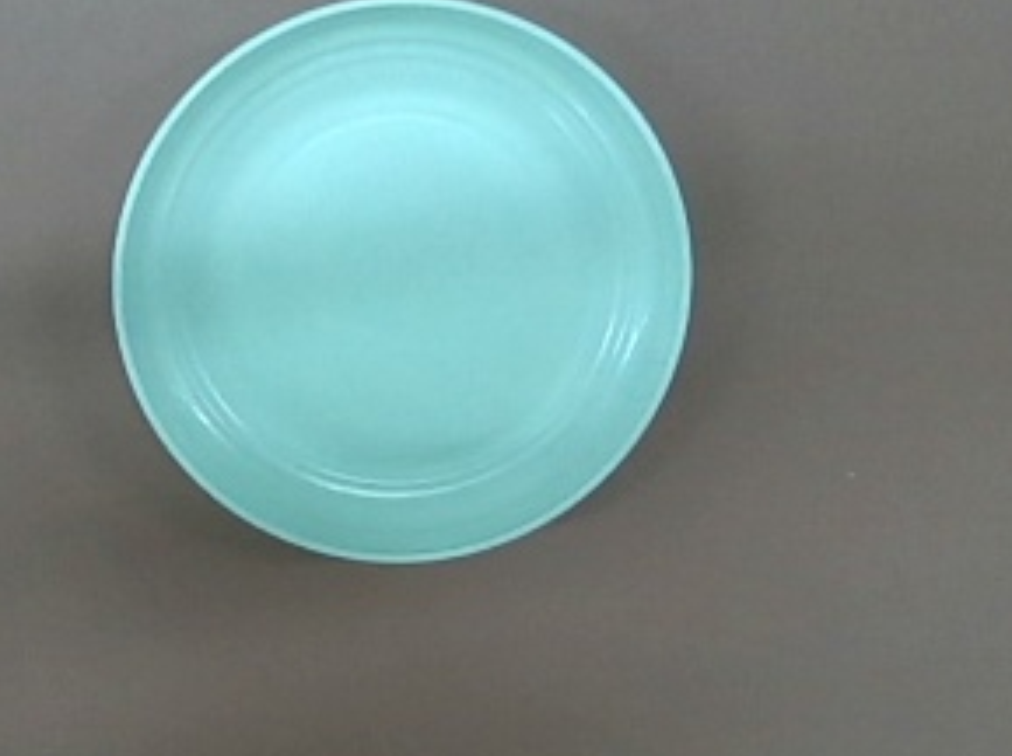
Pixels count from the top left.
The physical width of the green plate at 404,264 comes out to 196 millimetres.
